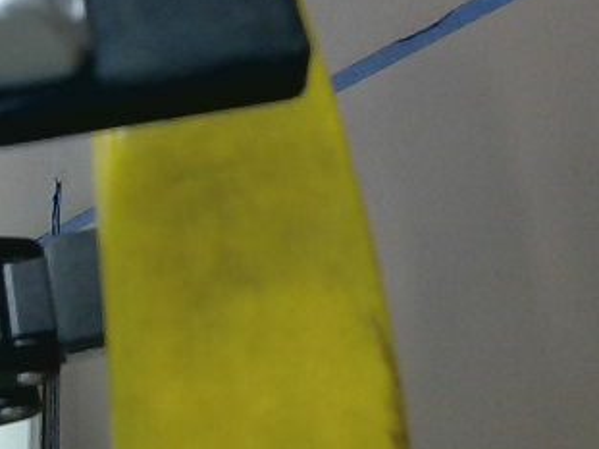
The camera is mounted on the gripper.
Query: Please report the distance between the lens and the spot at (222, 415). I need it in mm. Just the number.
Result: 135
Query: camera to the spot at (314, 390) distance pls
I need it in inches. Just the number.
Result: 5.4
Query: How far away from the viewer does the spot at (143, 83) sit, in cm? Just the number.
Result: 12.4
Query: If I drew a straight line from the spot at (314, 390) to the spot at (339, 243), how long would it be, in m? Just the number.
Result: 0.027
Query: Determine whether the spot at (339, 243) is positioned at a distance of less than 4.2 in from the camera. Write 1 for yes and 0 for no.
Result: 0
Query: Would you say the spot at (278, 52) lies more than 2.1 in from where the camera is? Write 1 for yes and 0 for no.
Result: 1
